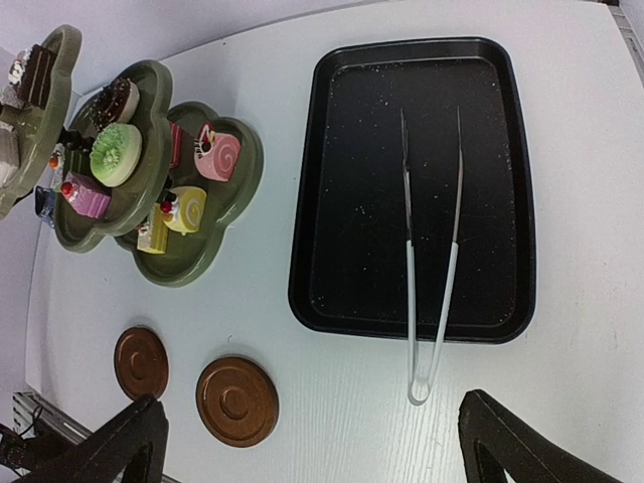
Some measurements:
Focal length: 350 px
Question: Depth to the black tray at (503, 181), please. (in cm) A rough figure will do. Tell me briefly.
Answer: Roughly 32 cm from the viewpoint.

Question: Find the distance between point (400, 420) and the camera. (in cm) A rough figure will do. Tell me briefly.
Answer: Looks like 31 cm.

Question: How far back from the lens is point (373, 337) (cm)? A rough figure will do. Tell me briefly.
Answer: I'd say 33 cm.

